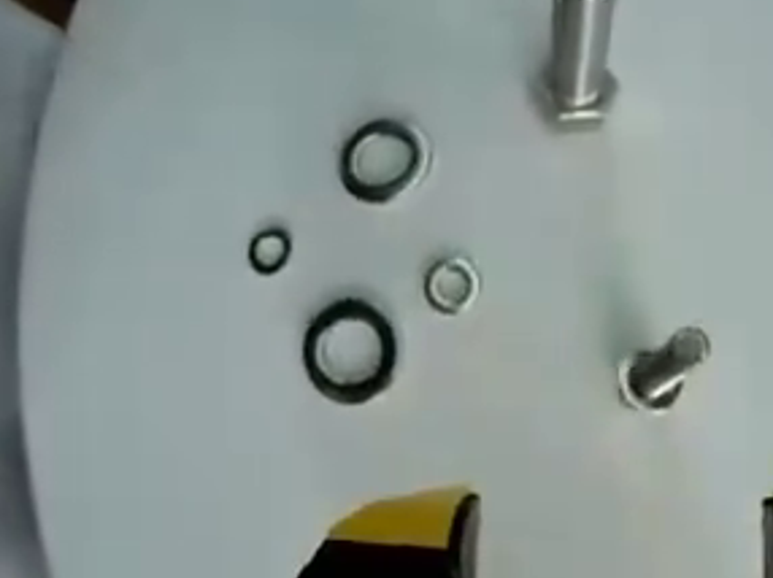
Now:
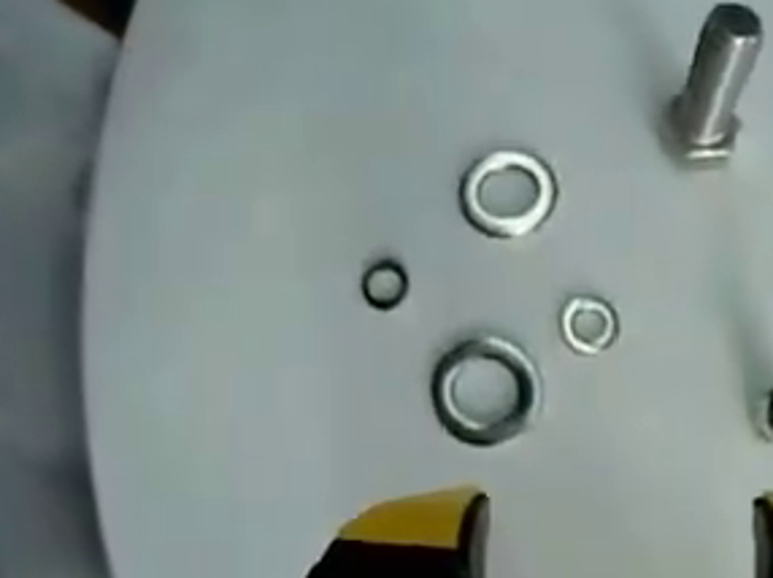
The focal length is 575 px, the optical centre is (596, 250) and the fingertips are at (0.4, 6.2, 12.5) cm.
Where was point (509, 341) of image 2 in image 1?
[377, 302]
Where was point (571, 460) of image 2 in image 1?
[435, 419]
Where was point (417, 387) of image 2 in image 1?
[292, 348]
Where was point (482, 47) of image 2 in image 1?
[376, 23]
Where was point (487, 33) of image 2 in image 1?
[383, 9]
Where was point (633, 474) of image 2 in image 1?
[492, 433]
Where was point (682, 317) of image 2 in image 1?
[544, 277]
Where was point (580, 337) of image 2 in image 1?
[443, 297]
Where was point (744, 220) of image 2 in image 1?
[615, 180]
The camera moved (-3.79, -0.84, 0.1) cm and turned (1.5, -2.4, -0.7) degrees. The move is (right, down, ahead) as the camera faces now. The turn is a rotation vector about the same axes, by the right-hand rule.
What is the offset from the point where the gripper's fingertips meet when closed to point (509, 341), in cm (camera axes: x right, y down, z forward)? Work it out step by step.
In image 1: (377, 302)
Lens distortion: too large to triangulate
Depth ≈ 18.4 cm
Right of the camera = (x - centre x) × depth / focal length = (509 - 596) × 18.4 / 575 = -2.8 cm
Down from the camera = (y - centre y) × depth / focal length = (341 - 250) × 18.4 / 575 = 2.9 cm
From the fingertips = (right, down, depth) - fingertips = (-2.8, 2.9, 18.4) - (0.4, 6.2, 12.5) = (-3.2, -3.3, 5.9) cm
Between the fingers? no
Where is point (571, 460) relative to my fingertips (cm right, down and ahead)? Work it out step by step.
In image 1: (435, 419)
Lens distortion: too large to triangulate
Depth ≈ 17.0 cm
Right of the camera ≈ -0.8 cm
Down from the camera ≈ 6.5 cm
From the fingertips = (right, down, depth) - fingertips = (-0.8, 6.5, 17.0) - (0.4, 6.2, 12.5) = (-1.2, 0.3, 4.5) cm
Between the fingers? no
